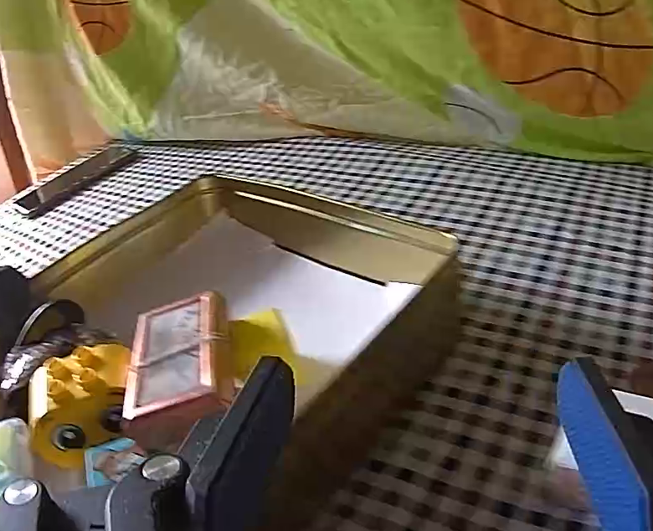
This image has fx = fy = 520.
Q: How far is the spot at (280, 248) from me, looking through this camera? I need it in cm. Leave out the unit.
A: 33.5
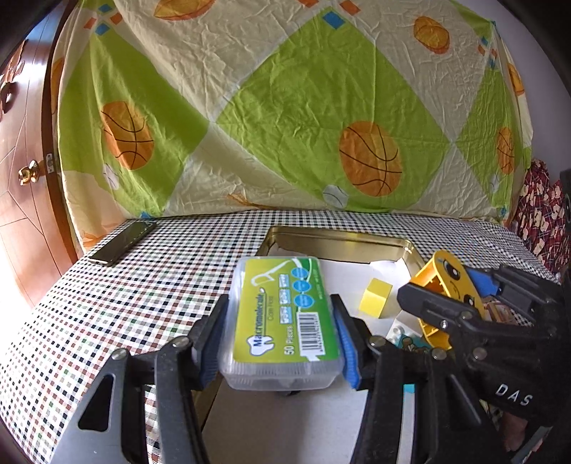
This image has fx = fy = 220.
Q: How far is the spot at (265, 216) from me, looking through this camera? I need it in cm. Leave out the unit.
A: 45.3
